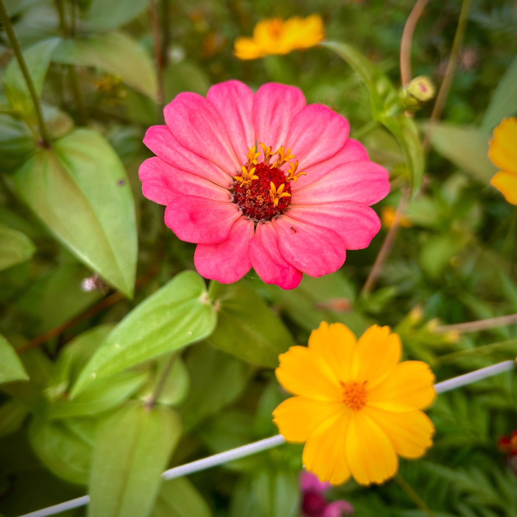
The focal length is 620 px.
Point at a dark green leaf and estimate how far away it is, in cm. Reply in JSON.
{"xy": [85, 203], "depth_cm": 18.1}
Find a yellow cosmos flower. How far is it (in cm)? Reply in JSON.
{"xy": [353, 403], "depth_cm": 16.5}
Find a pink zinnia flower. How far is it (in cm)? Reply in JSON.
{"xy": [261, 182], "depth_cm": 17.2}
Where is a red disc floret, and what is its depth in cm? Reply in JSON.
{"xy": [261, 193], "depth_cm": 17.0}
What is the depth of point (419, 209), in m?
0.258
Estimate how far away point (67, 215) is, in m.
0.178
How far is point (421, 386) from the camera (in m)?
0.160
